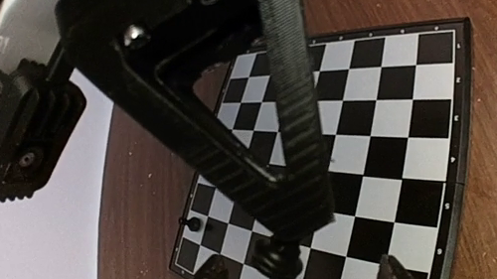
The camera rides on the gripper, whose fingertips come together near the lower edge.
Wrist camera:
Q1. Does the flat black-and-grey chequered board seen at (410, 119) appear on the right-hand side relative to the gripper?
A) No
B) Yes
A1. B)

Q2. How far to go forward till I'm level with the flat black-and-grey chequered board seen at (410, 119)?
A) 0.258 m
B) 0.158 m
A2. B)

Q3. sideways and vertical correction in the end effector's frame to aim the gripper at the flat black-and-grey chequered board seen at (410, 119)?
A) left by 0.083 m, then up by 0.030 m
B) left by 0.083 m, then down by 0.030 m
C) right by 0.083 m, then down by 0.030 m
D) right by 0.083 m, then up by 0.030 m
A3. C)

